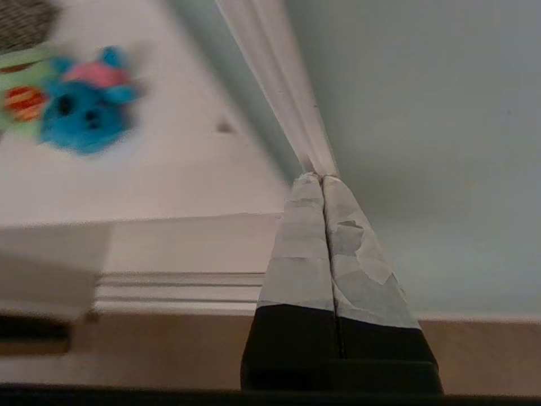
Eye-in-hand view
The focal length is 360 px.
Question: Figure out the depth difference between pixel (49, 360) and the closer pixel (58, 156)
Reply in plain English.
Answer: The front-to-back separation from pixel (58, 156) back to pixel (49, 360) is 18.4 in.

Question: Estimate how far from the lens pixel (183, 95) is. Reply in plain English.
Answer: Pixel (183, 95) sits 25.1 in from the camera.

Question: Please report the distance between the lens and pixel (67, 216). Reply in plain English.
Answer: The distance from the camera to pixel (67, 216) is 24.0 in.

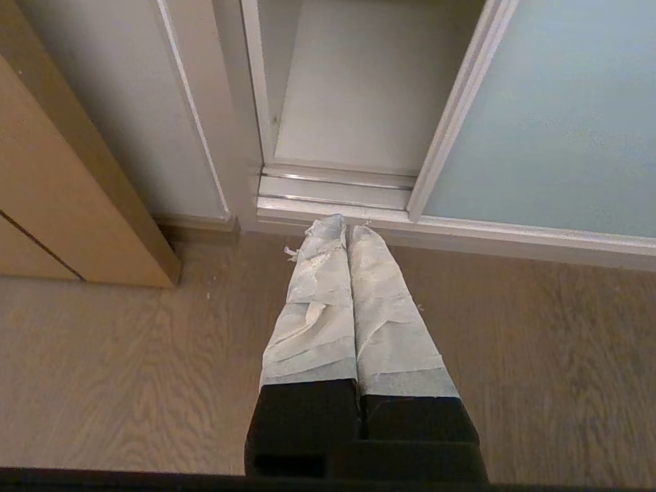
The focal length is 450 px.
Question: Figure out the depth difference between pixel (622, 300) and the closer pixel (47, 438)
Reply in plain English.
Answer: The front-to-back separation from pixel (47, 438) back to pixel (622, 300) is 6.0 in.

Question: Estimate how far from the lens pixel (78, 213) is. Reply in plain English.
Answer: Pixel (78, 213) sits 20.2 in from the camera.

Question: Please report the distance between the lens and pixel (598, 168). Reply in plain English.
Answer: The distance from the camera to pixel (598, 168) is 24.0 in.

